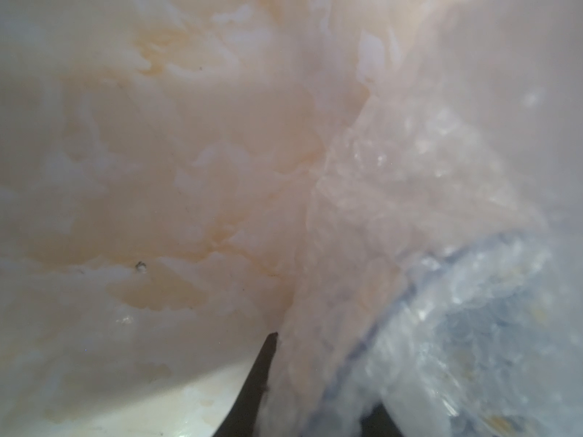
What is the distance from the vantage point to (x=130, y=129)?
0.236ft

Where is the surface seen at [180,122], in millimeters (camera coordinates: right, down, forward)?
(-33, -27, 75)

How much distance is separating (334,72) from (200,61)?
0.045 m

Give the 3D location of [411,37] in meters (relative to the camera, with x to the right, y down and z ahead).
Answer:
(0.049, -0.068, 0.095)

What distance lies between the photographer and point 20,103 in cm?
6.3

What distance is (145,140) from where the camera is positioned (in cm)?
7.4

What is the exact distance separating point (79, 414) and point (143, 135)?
8.8 centimetres

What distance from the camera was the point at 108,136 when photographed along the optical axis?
0.232 feet

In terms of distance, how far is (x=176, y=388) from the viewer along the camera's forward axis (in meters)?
0.095

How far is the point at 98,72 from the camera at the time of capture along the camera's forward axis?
0.067 m

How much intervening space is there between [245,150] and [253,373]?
0.065 metres

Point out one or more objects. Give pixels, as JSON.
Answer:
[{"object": "bowl", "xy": [482, 341]}, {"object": "bubble wrap", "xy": [388, 197]}]

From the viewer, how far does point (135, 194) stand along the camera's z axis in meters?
0.076

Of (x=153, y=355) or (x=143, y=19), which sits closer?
(x=143, y=19)

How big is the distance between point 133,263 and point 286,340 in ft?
0.175

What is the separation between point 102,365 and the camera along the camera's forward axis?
8.4 cm
